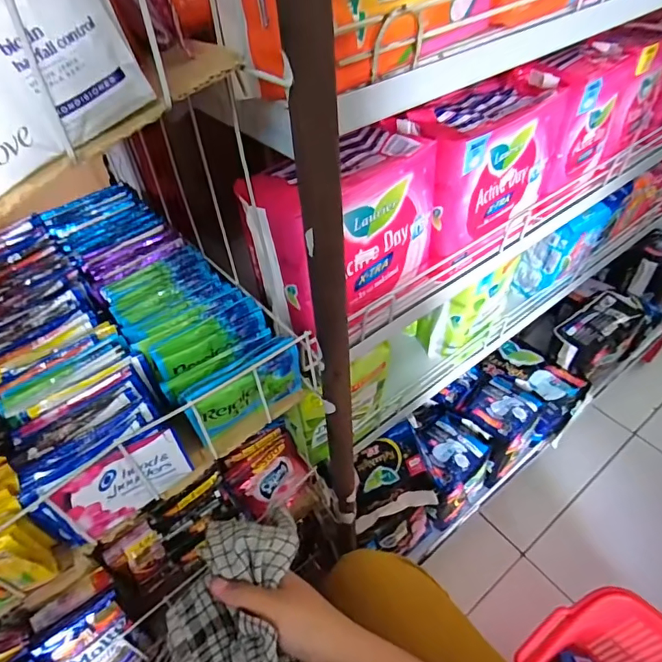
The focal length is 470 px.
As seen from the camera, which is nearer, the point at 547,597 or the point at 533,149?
the point at 533,149

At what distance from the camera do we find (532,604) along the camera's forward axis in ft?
2.943

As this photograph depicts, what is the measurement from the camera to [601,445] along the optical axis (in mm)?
1113

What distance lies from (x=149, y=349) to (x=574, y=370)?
77.4 cm

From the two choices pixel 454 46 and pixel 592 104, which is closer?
pixel 454 46

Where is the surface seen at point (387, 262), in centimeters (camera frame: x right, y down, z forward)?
(5.7, -6.9, 47.5)

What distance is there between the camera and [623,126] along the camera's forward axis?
25.09 inches

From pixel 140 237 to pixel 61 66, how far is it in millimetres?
312

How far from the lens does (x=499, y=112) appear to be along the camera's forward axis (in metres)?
0.488

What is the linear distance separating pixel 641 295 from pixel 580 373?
0.311 m

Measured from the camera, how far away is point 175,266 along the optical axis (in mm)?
462

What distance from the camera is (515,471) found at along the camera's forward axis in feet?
2.704

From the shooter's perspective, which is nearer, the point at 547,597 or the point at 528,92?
the point at 528,92

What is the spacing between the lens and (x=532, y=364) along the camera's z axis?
35.73 inches

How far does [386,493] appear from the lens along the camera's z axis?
648 millimetres

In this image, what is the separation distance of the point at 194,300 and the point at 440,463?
46.7cm

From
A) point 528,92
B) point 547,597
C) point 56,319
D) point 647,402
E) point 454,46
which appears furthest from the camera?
point 647,402

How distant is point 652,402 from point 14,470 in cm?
137.3

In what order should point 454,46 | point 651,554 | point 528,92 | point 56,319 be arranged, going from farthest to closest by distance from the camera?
point 651,554 → point 528,92 → point 56,319 → point 454,46

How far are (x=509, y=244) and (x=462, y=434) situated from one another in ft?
1.003

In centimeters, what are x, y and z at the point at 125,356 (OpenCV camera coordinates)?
(-16.7, 2.1, 38.3)

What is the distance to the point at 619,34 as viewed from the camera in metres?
0.641

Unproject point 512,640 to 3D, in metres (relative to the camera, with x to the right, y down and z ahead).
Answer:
(0.355, 0.604, 0.921)
